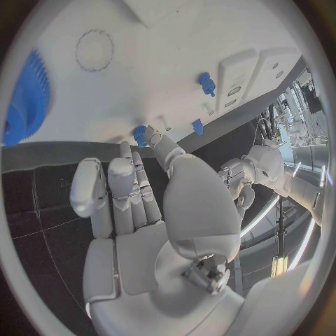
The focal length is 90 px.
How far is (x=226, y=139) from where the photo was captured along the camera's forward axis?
22.15 inches

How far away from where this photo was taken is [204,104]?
0.139 m

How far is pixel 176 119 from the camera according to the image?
0.514ft

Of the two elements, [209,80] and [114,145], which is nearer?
[209,80]

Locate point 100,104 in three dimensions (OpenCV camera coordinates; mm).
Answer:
(-58, -46, 66)

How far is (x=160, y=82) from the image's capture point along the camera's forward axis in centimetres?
7.7

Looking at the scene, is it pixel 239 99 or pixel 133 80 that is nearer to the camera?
pixel 133 80

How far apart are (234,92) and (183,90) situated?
94mm

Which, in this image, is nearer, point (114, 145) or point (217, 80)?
point (217, 80)

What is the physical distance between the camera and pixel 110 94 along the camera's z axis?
0.211 ft

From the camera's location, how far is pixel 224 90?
0.101 meters

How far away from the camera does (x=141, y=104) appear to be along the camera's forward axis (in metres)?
0.094

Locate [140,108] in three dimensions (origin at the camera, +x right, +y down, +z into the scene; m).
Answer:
(-0.028, -0.055, 0.098)

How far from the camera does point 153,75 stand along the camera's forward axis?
66 millimetres

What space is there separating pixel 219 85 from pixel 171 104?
0.071 metres

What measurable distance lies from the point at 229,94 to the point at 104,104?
6.79 inches

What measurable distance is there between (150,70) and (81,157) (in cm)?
15.6
